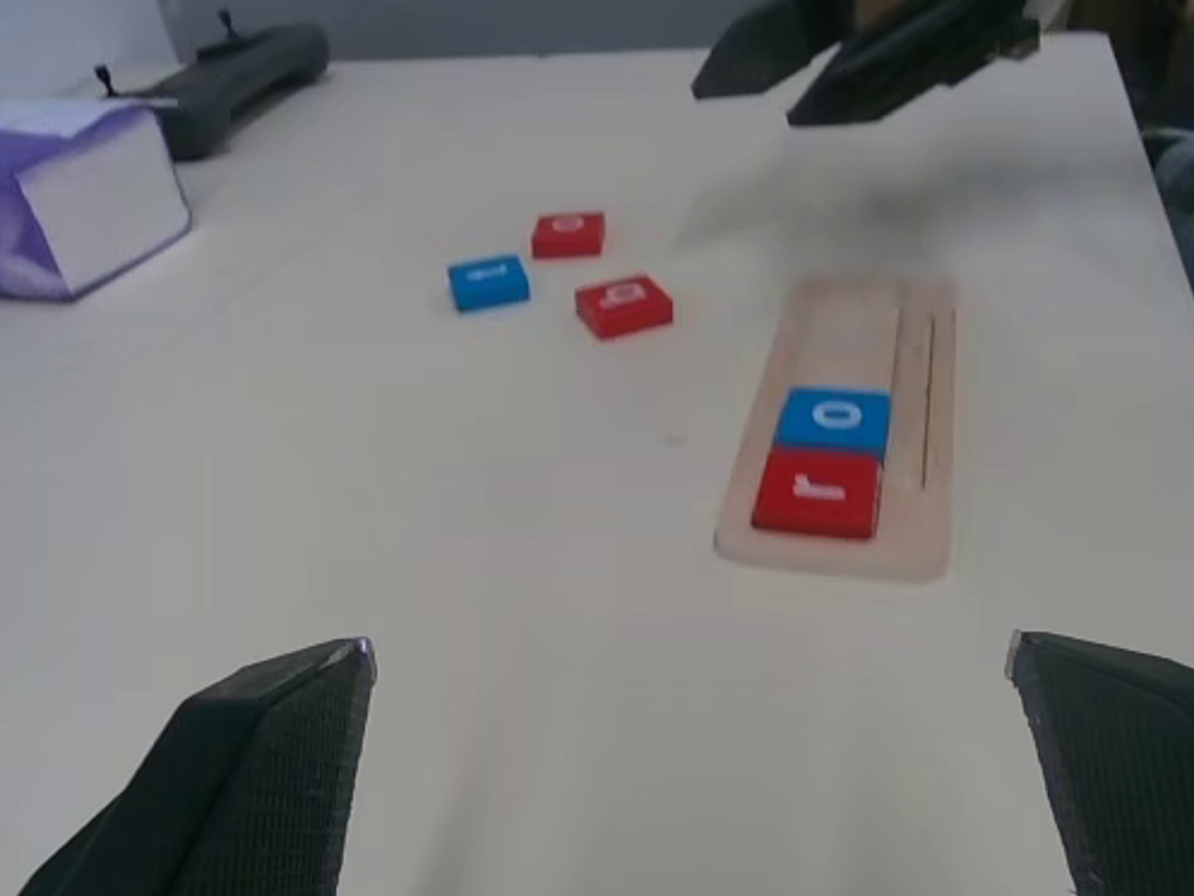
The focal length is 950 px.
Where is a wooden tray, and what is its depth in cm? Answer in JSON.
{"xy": [851, 330], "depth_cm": 37.5}
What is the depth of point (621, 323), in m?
0.394
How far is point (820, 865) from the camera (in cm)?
20.5
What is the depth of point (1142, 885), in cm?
7.9
